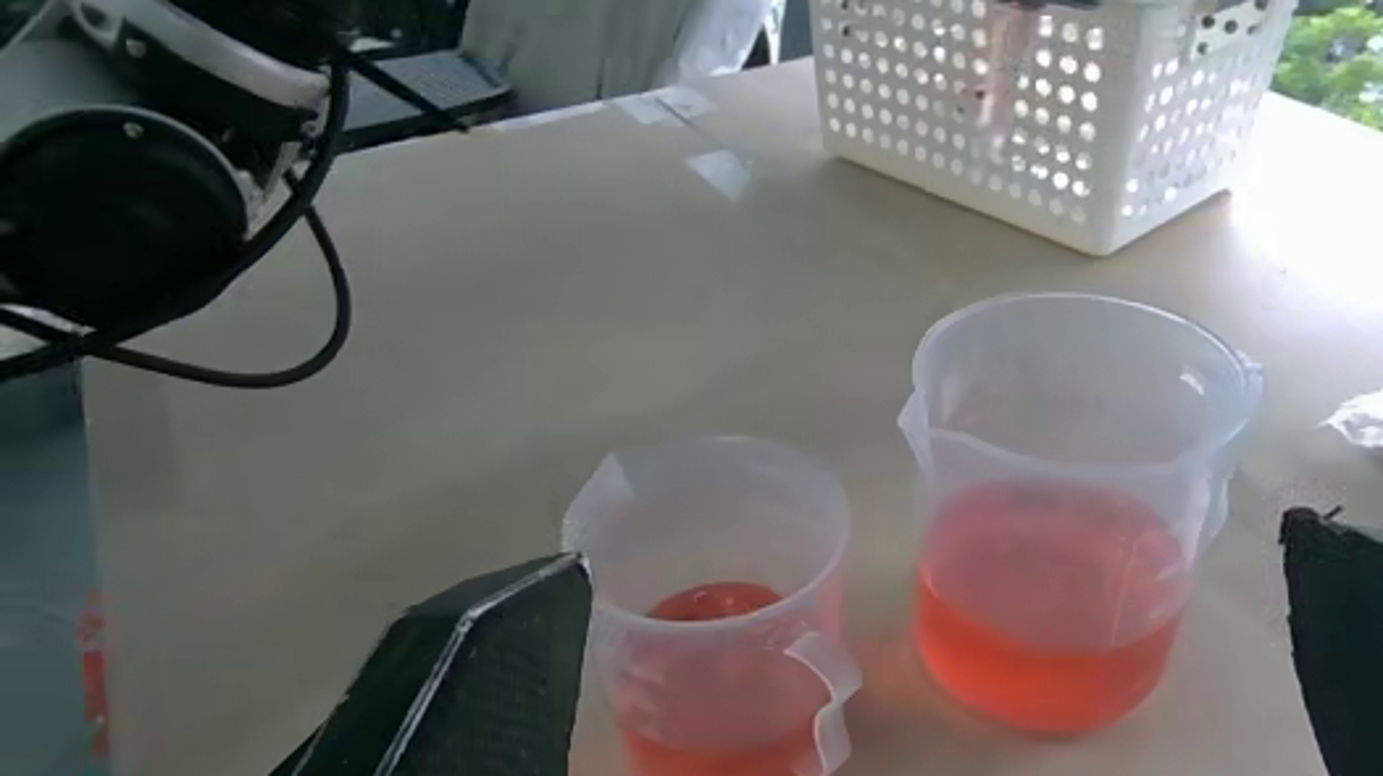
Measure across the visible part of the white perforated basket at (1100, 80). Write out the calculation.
Real size ≈ 26.3 cm
Edge pixels: (815, 69), (1267, 88)
Size in pixels = √((1267 - 815)² + (88 - 69)²) = 452 px
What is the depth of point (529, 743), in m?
0.083
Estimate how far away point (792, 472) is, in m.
0.294
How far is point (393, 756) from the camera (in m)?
0.064
